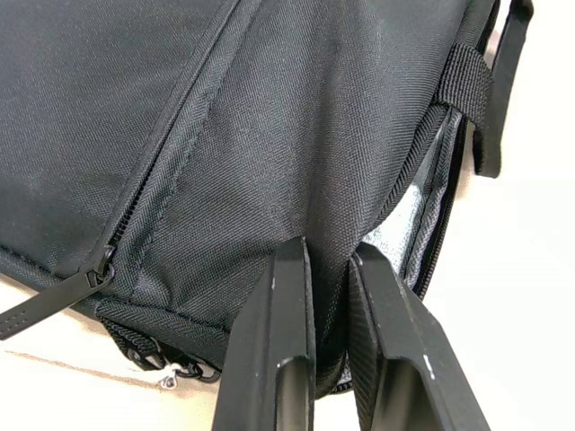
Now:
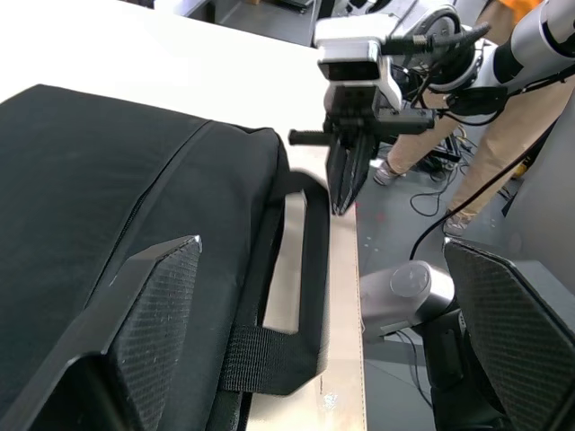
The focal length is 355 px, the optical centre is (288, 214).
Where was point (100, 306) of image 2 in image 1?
on the gripper
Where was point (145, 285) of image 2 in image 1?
on the gripper
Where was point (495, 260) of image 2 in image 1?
on the gripper
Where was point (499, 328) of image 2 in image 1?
on the gripper
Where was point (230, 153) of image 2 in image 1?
out of view
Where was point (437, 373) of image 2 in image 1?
out of view
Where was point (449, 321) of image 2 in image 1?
out of view
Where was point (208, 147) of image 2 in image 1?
out of view
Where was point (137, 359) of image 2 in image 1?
on the gripper
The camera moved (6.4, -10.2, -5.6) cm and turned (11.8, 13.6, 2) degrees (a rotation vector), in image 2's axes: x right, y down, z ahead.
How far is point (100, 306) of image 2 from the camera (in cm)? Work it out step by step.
In image 1: it moves with the camera, so can't triangulate
Depth by eye ≈ 6.4 cm
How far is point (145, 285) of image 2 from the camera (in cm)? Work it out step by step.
In image 1: it moves with the camera, so can't triangulate
Depth by eye ≈ 6.9 cm
